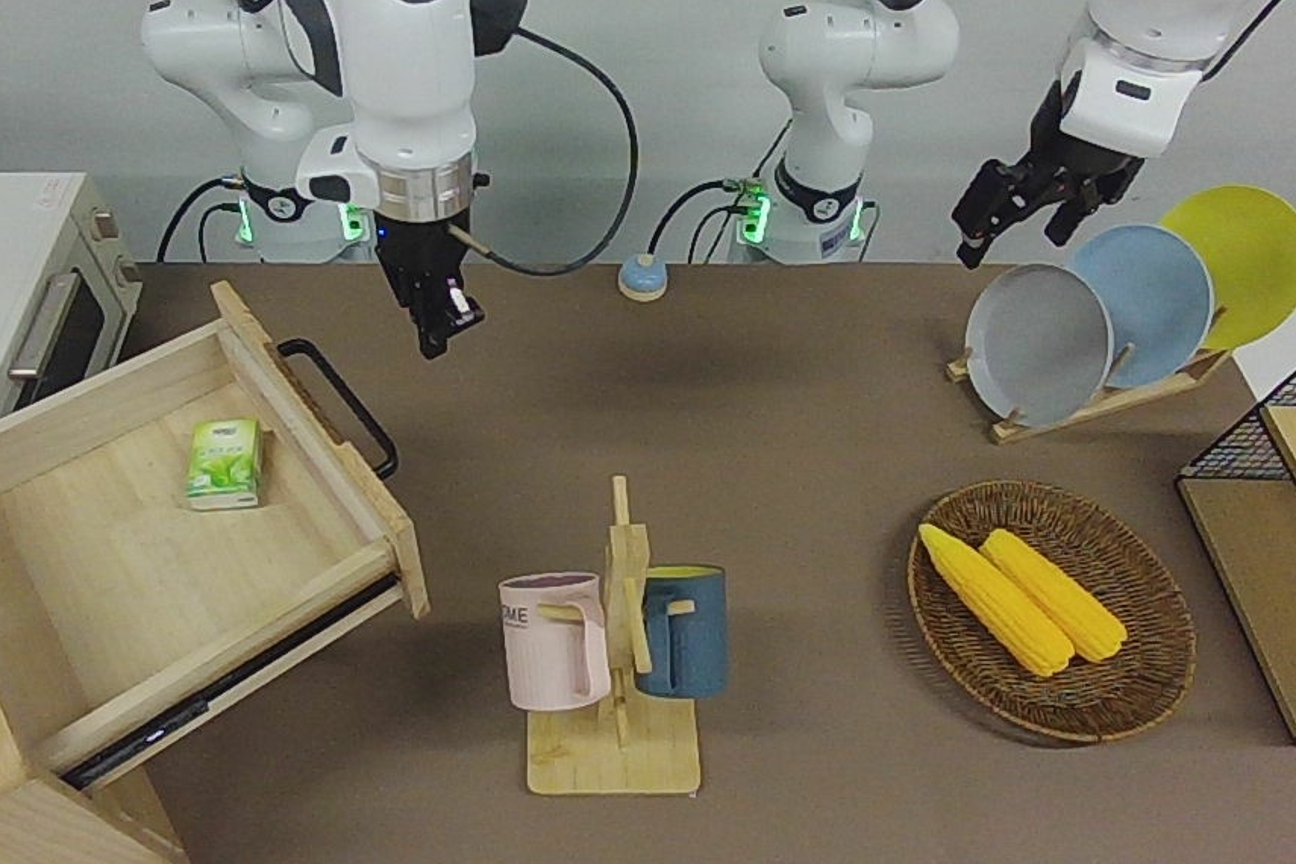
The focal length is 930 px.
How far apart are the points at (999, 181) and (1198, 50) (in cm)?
14.3
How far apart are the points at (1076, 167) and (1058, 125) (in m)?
0.035
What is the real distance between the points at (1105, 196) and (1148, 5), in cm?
21.5
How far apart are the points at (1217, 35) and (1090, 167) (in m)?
0.111
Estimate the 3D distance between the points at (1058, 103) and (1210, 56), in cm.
9.2
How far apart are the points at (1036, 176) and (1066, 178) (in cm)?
3.3
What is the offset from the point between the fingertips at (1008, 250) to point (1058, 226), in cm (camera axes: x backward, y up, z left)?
0.3, 2.0, -4.1
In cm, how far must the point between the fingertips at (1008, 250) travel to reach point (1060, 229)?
4.7
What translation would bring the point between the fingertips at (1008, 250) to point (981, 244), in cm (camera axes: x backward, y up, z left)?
4.0, -0.3, 4.2
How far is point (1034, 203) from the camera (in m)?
0.723
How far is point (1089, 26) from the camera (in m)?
0.622
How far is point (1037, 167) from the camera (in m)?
0.702
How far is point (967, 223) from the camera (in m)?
0.739
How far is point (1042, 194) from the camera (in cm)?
72.0
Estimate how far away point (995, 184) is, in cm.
70.4
